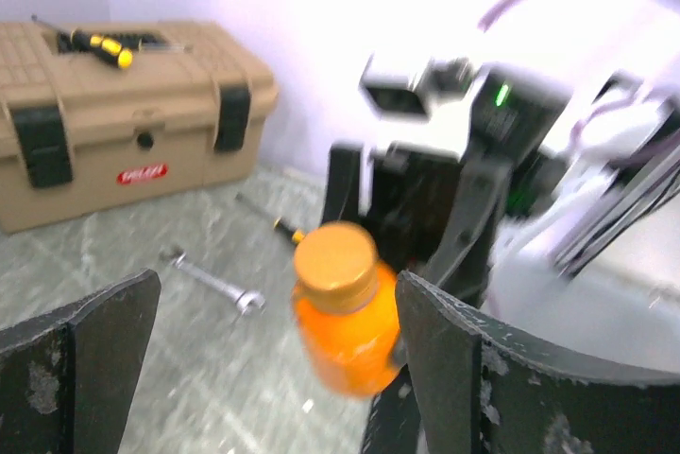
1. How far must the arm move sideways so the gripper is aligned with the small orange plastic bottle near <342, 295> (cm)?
2.9 cm to the right
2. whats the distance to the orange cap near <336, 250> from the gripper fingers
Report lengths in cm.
5.5 cm
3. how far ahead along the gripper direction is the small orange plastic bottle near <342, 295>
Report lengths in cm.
1.5 cm
